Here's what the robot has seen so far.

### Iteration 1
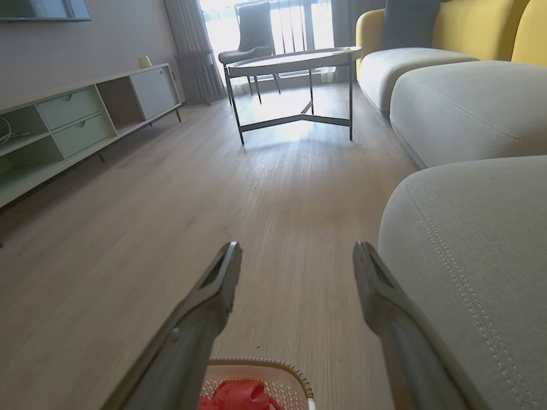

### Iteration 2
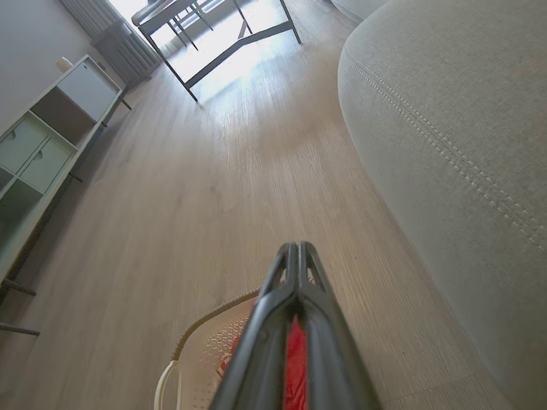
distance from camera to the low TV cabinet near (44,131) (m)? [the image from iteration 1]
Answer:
1.45 meters
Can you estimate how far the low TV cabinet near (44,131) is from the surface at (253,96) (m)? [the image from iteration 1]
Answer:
2.01 meters
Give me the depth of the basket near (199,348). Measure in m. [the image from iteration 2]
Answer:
0.47 meters
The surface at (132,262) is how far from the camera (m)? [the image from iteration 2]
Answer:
1.02 meters
